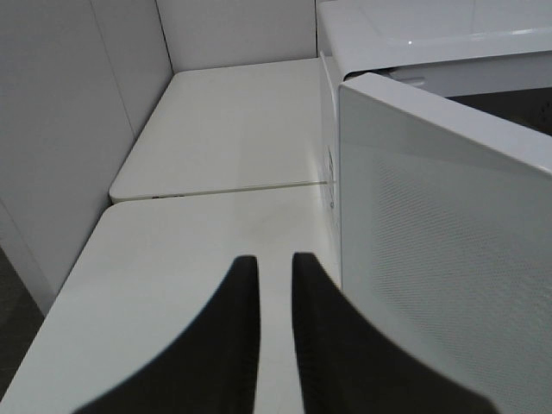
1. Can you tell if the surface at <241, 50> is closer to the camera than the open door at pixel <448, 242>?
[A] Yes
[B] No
B
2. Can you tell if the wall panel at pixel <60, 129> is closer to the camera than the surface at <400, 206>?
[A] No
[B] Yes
A
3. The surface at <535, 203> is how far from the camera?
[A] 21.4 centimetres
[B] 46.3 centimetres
A
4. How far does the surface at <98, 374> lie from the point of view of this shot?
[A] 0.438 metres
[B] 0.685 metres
A
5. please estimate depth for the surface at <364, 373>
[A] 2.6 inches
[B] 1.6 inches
A
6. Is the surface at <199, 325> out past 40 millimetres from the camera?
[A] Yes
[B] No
A
